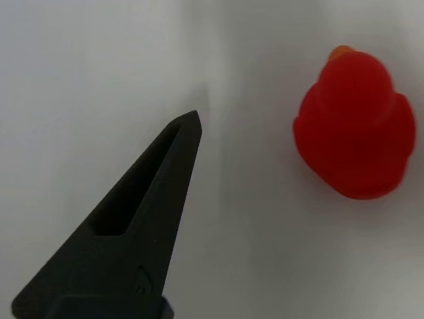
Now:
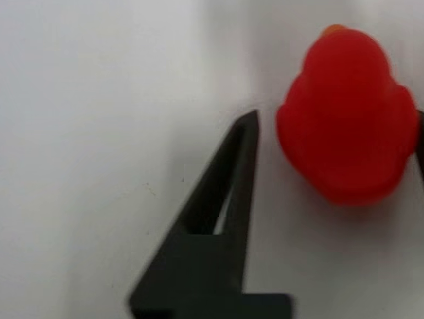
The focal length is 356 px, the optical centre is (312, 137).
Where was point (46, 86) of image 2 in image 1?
[64, 108]
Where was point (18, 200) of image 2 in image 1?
[49, 214]
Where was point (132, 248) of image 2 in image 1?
hidden
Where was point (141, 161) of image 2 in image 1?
hidden
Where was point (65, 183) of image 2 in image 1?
[91, 196]
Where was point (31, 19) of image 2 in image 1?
[43, 45]
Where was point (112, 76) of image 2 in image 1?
[126, 96]
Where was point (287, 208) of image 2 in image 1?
[294, 207]
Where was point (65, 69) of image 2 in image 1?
[80, 91]
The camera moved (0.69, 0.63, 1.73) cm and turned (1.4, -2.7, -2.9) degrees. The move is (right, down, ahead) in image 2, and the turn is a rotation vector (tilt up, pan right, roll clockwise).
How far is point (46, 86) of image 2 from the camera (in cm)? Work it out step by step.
Match in image 1: (64, 108)
Lens distortion: small
With the camera's turn undone = (64, 108) rotated by (-1.4, 2.7, 2.9) degrees = (90, 106)
Parallax in x = 90 - 46 = 44 px
Pixels from centre = 90 - 312 = -222 px
Depth = (focal length × move right - pixels from centre × move ahead) / parallax = (356 × 0.69 - (-222) × 1.73) / 44 = (245.64 - (-384.06)) / 44 = 629.7 / 44 = 14.3 cm
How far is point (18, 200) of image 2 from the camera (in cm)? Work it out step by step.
Match in image 1: (49, 214)
Lens distortion: small
With the camera's turn undone = (49, 214) rotated by (-1.4, 2.7, 2.9) degrees = (69, 208)
Parallax in x = 69 - 18 = 51 px
Pixels from centre = 69 - 312 = -243 px
Depth = (focal length × move right - pixels from centre × move ahead) / parallax = (356 × 0.69 - (-243) × 1.73) / 51 = (245.64 - (-420.39)) / 51 = 666.03 / 51 = 13.1 cm
